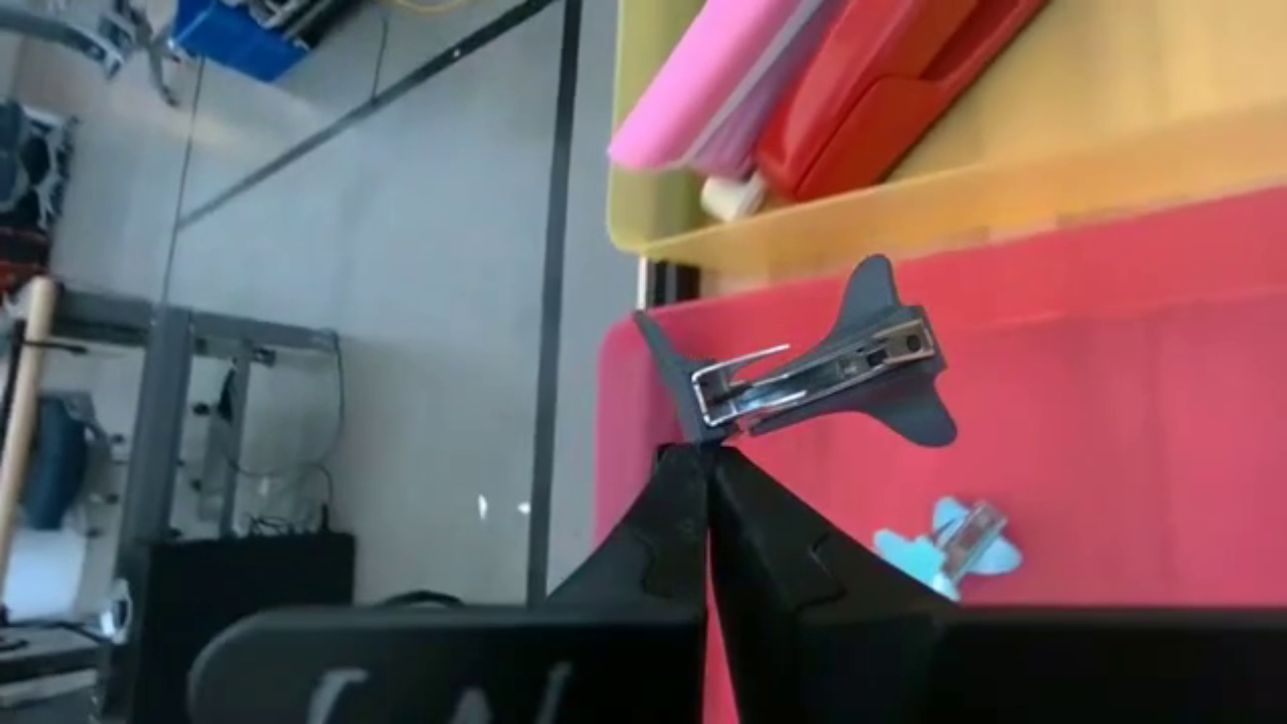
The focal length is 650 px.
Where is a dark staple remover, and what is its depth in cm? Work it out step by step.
Position in the image: (815, 377)
Edges: (675, 407), (937, 343)
Size in pixels = sqrt((937 - 675)**2 + (407 - 343)**2) = 270 px
True size ~ 4.7 cm
Distance from the camera = focal length * true size / size in pixels = 650 * 4.7 / 270 = 11.3 cm
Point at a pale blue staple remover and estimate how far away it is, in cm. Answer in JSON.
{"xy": [946, 546], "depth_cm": 21.6}
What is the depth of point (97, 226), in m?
4.845
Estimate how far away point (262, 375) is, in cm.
272.4
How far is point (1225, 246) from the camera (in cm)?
17.6
